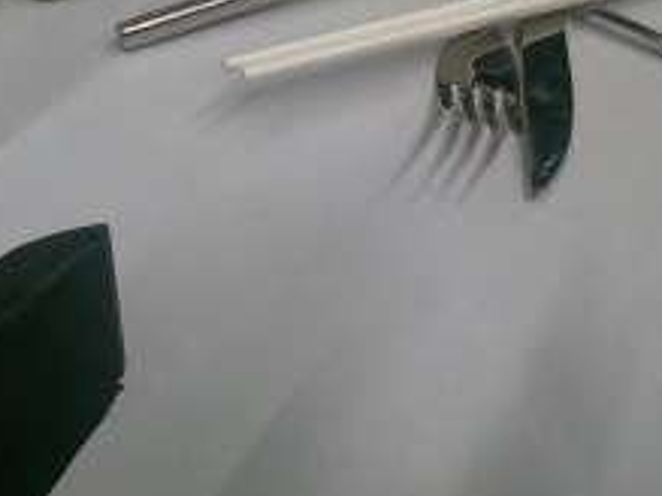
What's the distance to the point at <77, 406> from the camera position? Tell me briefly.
The camera is 7.6cm from the point at <77, 406>.
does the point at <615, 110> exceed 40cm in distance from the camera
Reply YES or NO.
NO
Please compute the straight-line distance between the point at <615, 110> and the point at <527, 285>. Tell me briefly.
roughly 7.1cm
